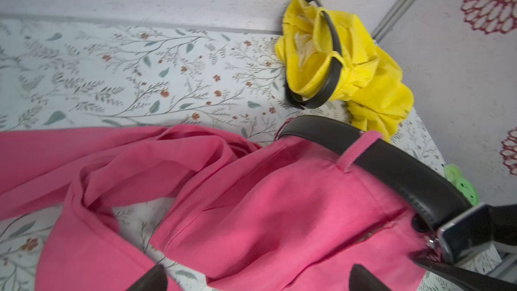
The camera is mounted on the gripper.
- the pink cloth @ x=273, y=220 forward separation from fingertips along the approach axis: 100 mm
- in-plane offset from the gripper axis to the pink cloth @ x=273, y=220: right 13 mm / down 57 mm
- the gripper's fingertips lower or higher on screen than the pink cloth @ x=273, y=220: lower
